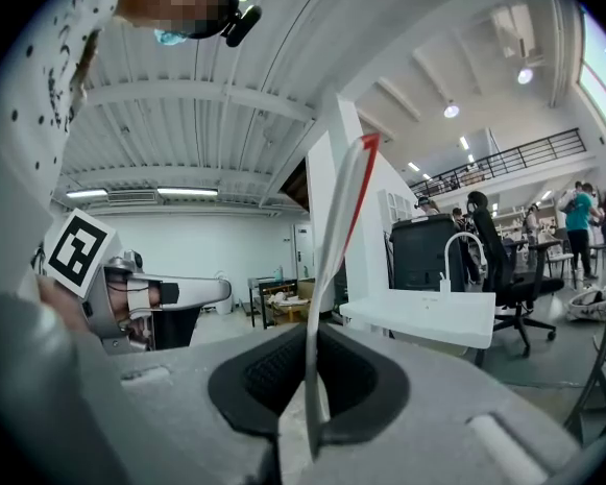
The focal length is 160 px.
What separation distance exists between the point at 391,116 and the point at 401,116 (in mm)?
371

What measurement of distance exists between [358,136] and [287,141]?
1.312 meters

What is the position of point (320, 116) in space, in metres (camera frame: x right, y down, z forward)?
(0.178, -1.409, 1.469)

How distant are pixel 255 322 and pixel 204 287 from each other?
2.941 metres

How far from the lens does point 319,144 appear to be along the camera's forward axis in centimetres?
208.6

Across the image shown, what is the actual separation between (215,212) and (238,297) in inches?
90.93

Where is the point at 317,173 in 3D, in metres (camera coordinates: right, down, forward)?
(0.194, -0.952, 2.060)

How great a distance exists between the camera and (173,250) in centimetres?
342.3

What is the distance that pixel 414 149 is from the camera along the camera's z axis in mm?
4716

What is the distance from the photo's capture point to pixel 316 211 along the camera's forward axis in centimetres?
197.9

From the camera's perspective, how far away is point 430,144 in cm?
418.7

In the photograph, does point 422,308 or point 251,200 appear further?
point 251,200

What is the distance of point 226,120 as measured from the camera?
5.271 feet

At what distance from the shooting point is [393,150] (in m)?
5.410

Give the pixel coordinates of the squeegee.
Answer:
[338, 217]

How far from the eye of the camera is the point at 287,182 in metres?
3.090

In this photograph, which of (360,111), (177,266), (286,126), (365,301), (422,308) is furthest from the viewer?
(360,111)
